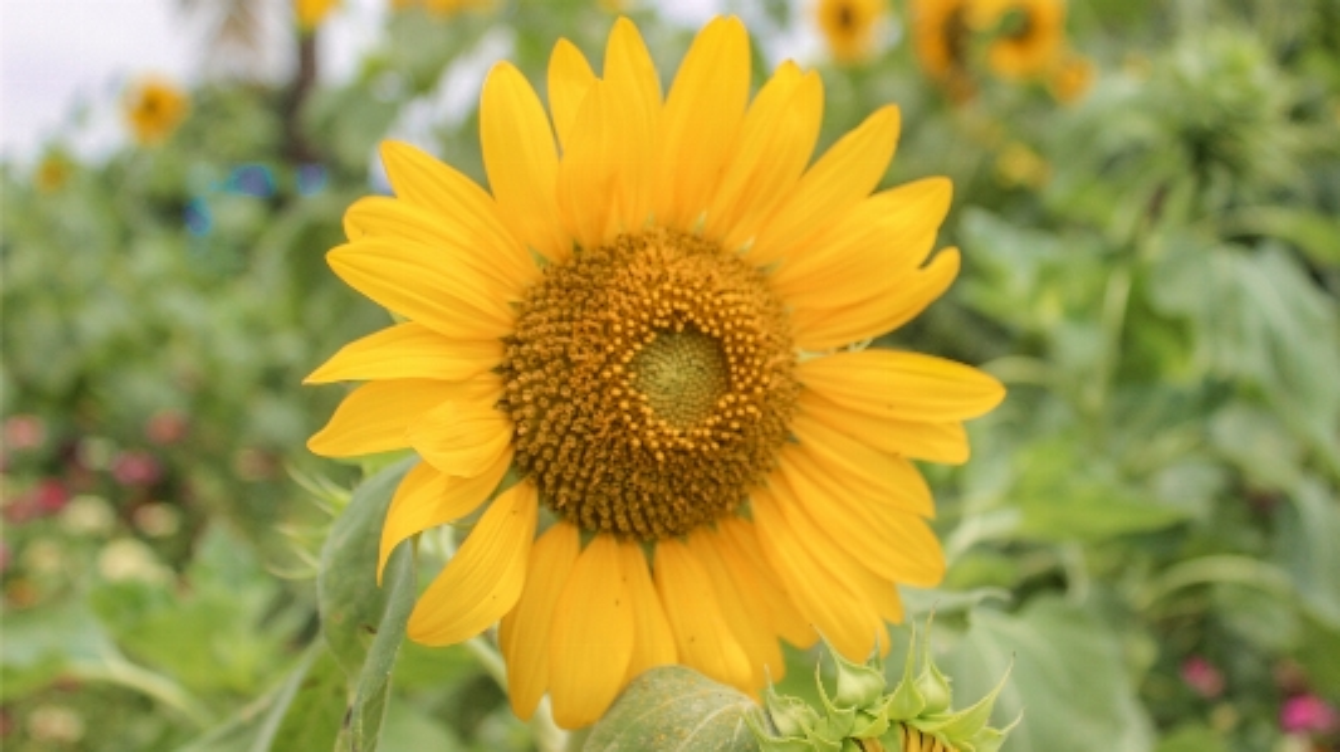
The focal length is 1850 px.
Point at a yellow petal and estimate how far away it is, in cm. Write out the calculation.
Position in the image: (702, 121)
Endpoints: (672, 225), (730, 18)
Size in the image = √((730 - 672)² + (225 - 18)²) = 215 px
Actual size ≈ 5.0 cm
Depth = focal length × actual size / size in the image = 1850 × 5.0 / 215 = 43.0 cm
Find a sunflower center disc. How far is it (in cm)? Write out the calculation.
Position in the image: (649, 383)
Endpoints: (597, 529), (700, 240)
Size in the image = √((700 - 597)² + (529 - 240)²) = 307 px
Actual size ≈ 7.4 cm
Depth = focal length × actual size / size in the image = 1850 × 7.4 / 307 = 44.6 cm
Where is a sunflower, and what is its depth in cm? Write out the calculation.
Position in the image: (654, 370)
Endpoints: (619, 23), (695, 667)
Size in the image = √((695 - 619)² + (667 - 23)²) = 648 px
Actual size ≈ 15.3 cm
Depth = focal length × actual size / size in the image = 1850 × 15.3 / 648 = 43.7 cm
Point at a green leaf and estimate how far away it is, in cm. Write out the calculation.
Position in the image: (355, 572)
Endpoints: (345, 672), (373, 476)
Size in the image = √((373 - 345)² + (672 - 476)²) = 198 px
Actual size ≈ 4.3 cm
Depth = focal length × actual size / size in the image = 1850 × 4.3 / 198 = 40.2 cm
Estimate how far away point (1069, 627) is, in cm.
57.1
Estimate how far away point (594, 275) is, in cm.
44.4
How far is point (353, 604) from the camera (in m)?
0.402
